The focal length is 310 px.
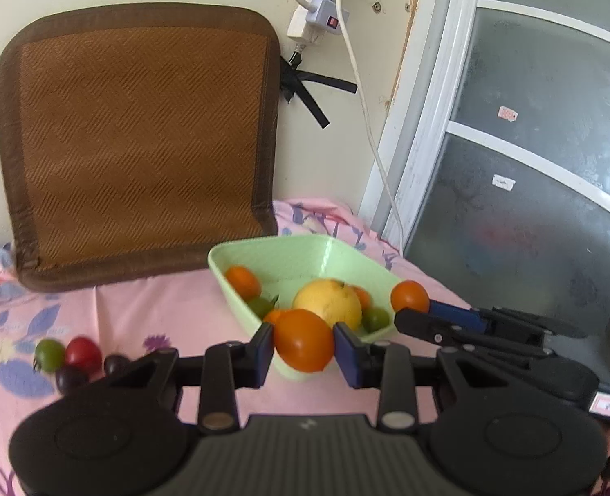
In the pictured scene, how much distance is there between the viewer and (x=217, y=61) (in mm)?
322

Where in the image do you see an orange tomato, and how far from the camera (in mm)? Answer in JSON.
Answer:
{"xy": [303, 339], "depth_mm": 140}

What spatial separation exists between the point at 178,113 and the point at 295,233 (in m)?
0.242

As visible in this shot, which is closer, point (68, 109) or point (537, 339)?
point (537, 339)

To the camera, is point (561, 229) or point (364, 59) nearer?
point (561, 229)

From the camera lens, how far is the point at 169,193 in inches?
14.75

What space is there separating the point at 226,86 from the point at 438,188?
1.328 ft

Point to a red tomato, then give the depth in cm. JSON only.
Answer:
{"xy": [82, 352], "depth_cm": 17.1}

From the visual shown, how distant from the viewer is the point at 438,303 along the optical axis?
217 millimetres

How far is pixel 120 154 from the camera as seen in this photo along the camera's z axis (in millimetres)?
309

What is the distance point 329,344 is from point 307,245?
23.5cm

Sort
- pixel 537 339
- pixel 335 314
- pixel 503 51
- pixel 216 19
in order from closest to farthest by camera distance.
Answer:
pixel 537 339 < pixel 335 314 < pixel 216 19 < pixel 503 51

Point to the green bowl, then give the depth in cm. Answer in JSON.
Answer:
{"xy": [284, 255], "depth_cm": 35.5}

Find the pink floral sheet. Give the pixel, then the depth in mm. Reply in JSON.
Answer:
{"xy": [145, 305], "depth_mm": 269}

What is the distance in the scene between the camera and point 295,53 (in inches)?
15.05

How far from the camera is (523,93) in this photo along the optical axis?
358mm

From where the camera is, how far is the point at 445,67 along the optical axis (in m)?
0.453

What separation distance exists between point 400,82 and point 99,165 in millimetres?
547

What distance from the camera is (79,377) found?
15.3cm

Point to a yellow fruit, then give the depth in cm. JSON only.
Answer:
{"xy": [328, 303], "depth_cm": 24.9}

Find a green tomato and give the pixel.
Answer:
(50, 355)

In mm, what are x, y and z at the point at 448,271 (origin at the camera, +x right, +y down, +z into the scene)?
(270, 42, 529)

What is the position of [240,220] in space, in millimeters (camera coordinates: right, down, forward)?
(-95, -41, 442)
